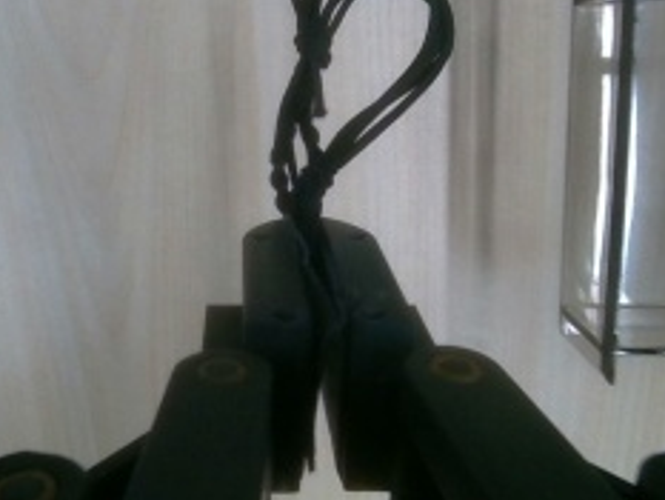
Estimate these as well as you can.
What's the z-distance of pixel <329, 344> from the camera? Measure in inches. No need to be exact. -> Its depth is about 3 in.
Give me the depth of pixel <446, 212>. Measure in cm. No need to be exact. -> The camera is 19 cm from pixel <446, 212>.
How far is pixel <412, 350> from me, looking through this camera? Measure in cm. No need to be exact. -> Around 8 cm.
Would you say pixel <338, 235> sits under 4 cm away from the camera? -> No
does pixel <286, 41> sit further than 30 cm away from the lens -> No
